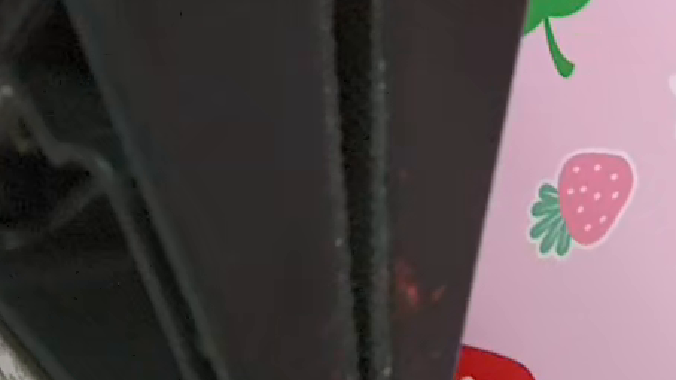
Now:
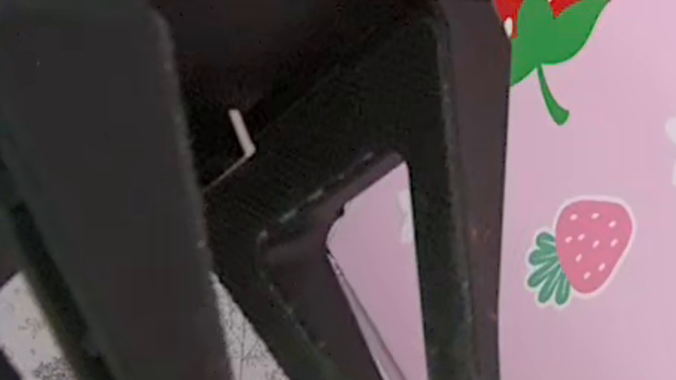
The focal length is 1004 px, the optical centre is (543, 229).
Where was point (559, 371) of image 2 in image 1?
[556, 322]
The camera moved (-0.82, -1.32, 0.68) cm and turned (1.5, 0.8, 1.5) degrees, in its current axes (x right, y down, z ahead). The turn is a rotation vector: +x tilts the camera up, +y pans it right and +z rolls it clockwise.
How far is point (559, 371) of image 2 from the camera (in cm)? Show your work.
Same point in image 1: (556, 322)
Lens distortion: small, but non-square pixels can throw off triangulation
Estimated depth: about 69.9 cm
